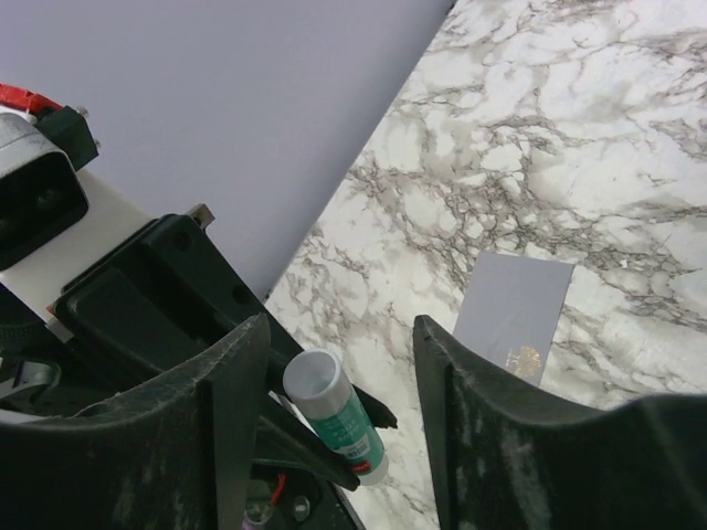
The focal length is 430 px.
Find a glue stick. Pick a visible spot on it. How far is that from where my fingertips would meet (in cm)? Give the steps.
Where the fingertips would meet: at (339, 325), depth ≈ 14.9 cm
Glue stick: at (315, 381), depth ≈ 13.5 cm
Forward = object depth - fingertip depth = 13.5 - 14.9 = -1.4 cm
Right of the fingertips ≈ -0.7 cm
Down from the fingertips ≈ 1.6 cm
Distance = √(forward² + right² + down²) = √((-1.4)² + (-0.7)² + 1.6²) = 2.2 cm
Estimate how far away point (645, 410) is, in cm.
3.4
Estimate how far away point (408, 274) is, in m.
0.586
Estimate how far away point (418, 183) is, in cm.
63.0
